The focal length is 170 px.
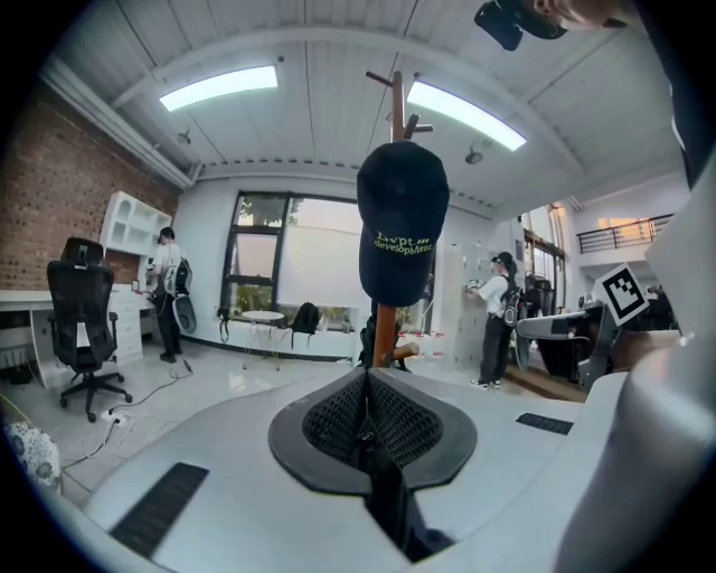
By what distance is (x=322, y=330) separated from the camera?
2.400 m

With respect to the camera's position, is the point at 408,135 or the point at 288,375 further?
the point at 288,375

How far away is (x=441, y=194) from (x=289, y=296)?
8.362 feet

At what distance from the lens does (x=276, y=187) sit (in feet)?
7.837

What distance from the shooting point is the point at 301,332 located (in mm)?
2206

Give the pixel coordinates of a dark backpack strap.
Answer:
(388,504)

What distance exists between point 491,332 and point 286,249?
297.5 cm

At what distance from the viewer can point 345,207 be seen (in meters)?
2.708

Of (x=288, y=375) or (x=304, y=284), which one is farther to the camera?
(x=304, y=284)

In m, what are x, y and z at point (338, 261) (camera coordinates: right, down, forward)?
(-0.368, -0.383, 2.621)

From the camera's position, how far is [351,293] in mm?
2610

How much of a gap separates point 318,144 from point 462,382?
11.660 ft

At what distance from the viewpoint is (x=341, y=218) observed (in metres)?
2.683

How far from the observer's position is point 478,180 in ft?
6.997

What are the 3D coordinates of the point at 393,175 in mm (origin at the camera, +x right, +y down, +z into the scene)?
(44, -156, 212)

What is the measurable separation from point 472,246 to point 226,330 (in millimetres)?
3897

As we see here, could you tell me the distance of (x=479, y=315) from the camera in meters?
2.176
